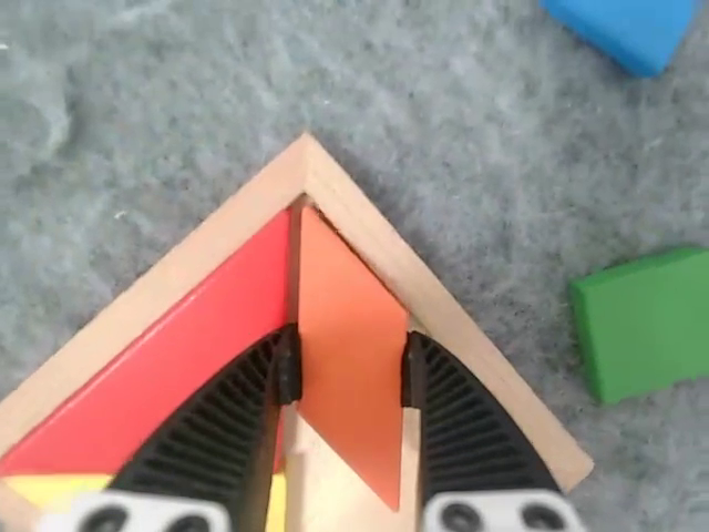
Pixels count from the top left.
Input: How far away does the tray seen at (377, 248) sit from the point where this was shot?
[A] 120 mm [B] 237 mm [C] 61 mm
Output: A
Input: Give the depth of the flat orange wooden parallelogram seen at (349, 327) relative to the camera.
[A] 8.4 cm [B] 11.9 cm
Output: B
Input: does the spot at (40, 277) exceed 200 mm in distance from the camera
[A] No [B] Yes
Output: A
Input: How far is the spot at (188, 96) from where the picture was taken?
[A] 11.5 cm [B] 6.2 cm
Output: A
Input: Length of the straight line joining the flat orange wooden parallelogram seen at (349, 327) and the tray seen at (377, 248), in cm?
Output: 2.0 cm
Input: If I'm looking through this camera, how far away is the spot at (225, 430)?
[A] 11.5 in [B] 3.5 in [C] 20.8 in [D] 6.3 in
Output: B
